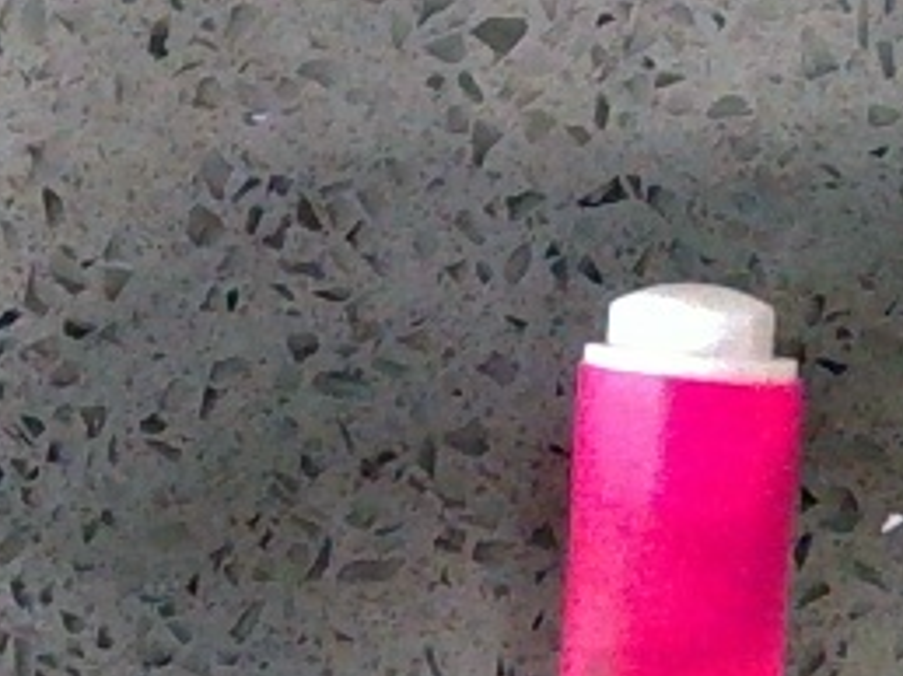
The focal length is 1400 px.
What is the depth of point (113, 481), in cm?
11.1
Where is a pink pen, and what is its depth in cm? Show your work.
Location: (691, 411)
Edge pixels: (560, 661), (780, 674)
Span in pixels = √((780 − 560)² + (674 − 661)²) = 220 px
Actual span ≈ 1.5 cm
Distance from the camera = focal length × actual span / span in pixels = 1400 × 1.5 / 220 = 9.5 cm
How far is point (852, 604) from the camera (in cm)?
10.4
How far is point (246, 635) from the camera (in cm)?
11.0
